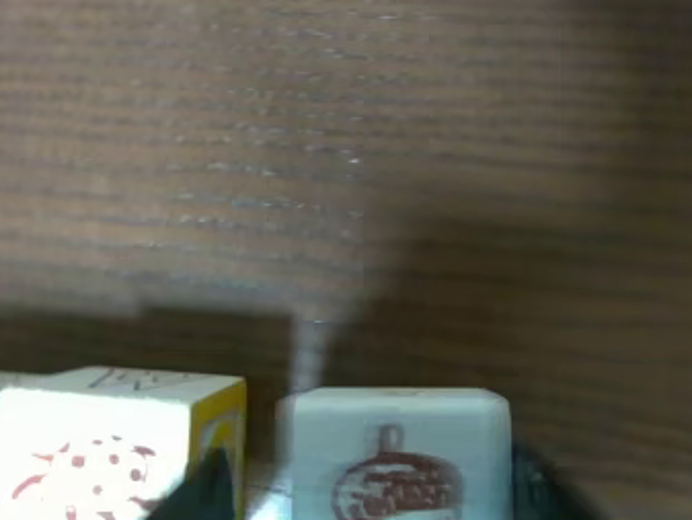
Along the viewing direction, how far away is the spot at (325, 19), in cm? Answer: 12.8 centimeters.
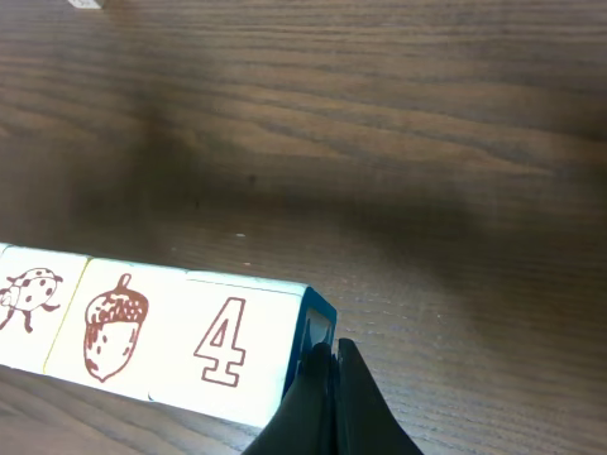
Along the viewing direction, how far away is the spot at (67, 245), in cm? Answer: 27.6 centimeters.
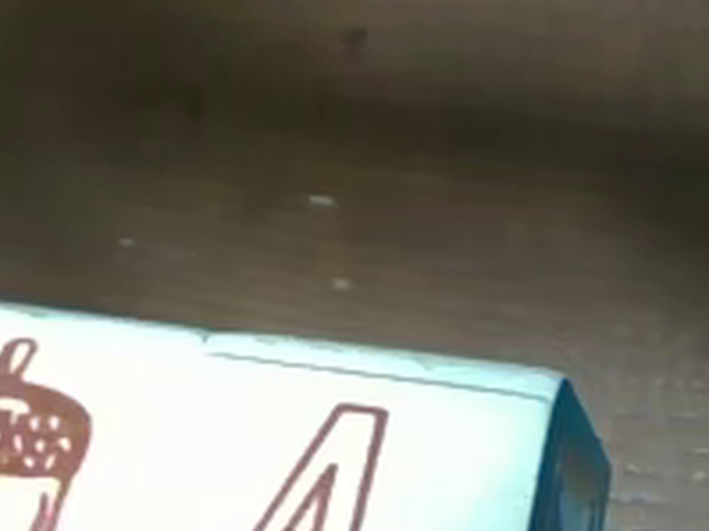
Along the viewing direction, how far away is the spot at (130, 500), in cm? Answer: 10.1 centimeters.
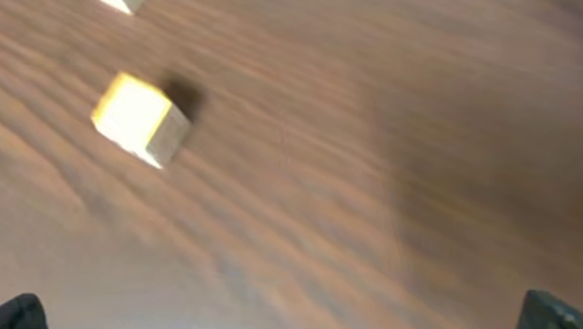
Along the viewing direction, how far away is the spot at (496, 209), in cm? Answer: 24.7 centimeters.
